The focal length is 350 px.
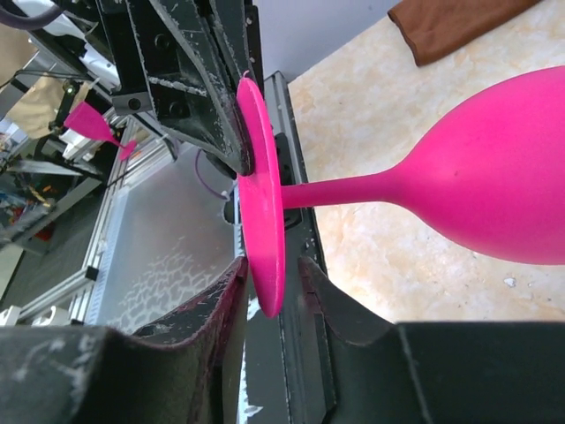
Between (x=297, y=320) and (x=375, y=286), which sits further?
(x=297, y=320)

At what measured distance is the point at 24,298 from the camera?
320.0 centimetres

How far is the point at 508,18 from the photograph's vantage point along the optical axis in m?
0.430

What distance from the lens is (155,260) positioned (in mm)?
629

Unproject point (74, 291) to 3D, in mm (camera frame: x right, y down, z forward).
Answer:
(-449, 166, 740)

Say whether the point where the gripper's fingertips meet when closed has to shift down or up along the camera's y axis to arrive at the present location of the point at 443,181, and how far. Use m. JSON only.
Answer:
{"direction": "up", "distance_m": 0.032}

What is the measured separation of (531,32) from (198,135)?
45.4 cm

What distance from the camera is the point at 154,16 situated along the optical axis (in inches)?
5.84

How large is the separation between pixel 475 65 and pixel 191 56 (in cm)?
42.9

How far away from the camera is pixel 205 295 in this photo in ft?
0.323

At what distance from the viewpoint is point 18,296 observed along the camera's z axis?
3327 mm

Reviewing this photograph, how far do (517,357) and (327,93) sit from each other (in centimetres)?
60.2

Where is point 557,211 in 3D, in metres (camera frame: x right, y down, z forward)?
(0.085, -0.001, 0.105)

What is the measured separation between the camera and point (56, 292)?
745 mm

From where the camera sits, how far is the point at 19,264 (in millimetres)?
3746

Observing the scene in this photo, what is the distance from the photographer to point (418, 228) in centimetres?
36.7

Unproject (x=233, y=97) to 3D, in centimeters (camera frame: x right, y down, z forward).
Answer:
(-1.8, -4.2, 12.4)

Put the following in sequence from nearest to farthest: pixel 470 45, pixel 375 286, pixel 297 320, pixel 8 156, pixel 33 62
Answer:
pixel 375 286, pixel 297 320, pixel 470 45, pixel 33 62, pixel 8 156

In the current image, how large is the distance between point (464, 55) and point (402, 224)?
255 mm

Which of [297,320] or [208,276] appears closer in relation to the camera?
[297,320]

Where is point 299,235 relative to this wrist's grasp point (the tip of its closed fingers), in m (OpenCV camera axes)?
(0.027, 0.007, 0.312)

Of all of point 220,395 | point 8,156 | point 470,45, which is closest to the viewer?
point 220,395

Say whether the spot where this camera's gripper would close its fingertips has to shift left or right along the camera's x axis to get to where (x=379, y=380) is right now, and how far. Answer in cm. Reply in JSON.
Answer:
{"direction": "right", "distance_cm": 1.6}

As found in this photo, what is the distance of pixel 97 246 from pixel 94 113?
1.234 feet

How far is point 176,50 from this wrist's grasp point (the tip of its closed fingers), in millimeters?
106

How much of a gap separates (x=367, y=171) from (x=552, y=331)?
0.428m
